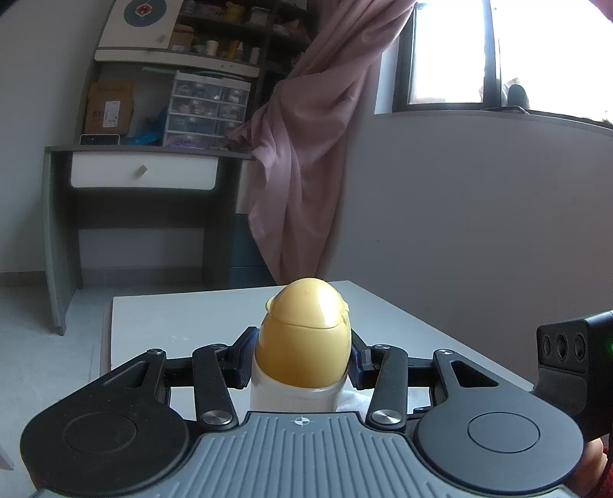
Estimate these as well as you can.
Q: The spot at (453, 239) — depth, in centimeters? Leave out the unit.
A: 78.9
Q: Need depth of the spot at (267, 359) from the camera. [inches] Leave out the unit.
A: 4.3
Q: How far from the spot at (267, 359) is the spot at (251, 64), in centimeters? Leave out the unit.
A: 155.2
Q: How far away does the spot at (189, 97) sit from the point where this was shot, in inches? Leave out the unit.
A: 43.4
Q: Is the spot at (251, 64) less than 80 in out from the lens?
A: Yes
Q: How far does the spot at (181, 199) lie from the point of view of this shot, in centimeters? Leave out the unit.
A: 144.0
